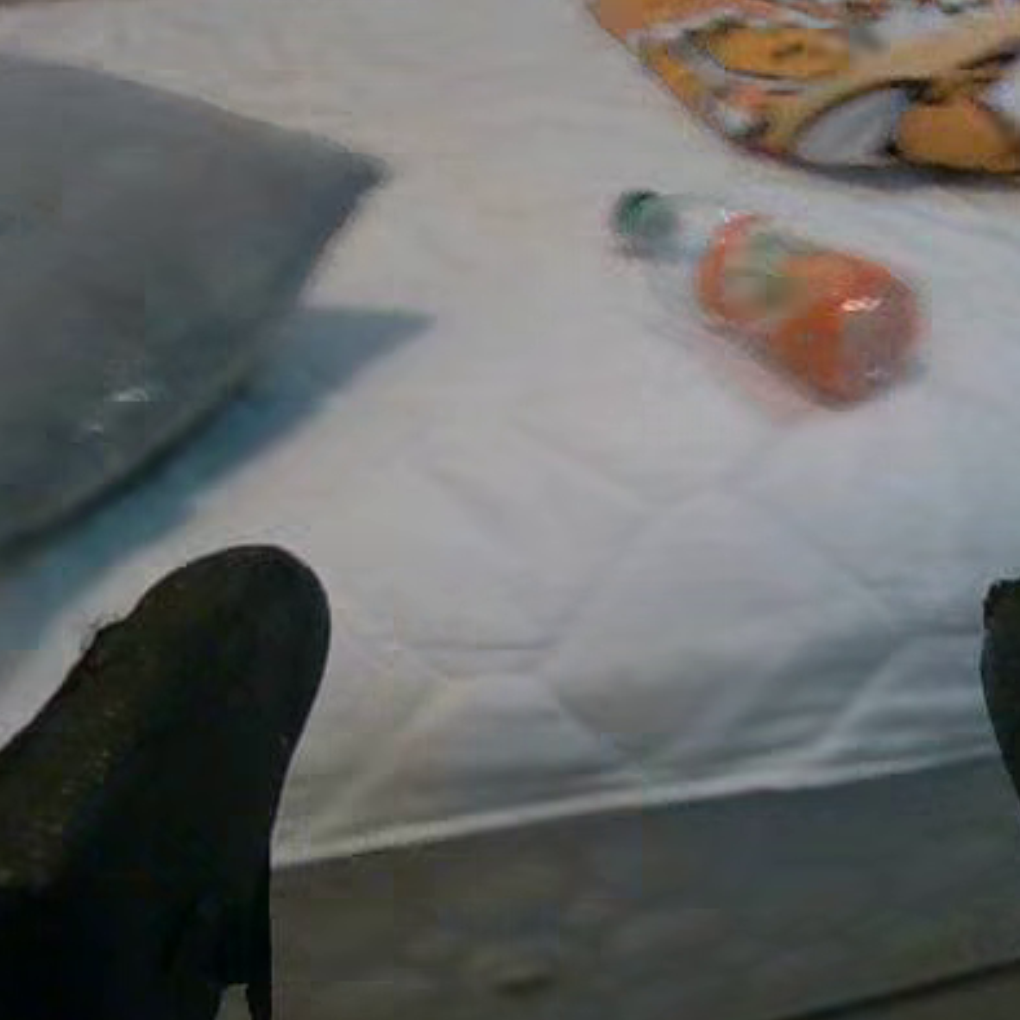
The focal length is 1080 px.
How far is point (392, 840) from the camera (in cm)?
42.4
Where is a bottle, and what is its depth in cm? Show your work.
Location: (780, 301)
Opposite edges: (739, 345), (784, 230)
Size in pixels = √((784 − 739)² + (345 − 230)²) = 123 px
True size ≈ 5.7 cm
Distance = focal length × true size / size in pixels = 1080 × 5.7 / 123 = 50.0 cm
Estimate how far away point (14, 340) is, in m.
0.397
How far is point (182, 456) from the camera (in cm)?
49.7
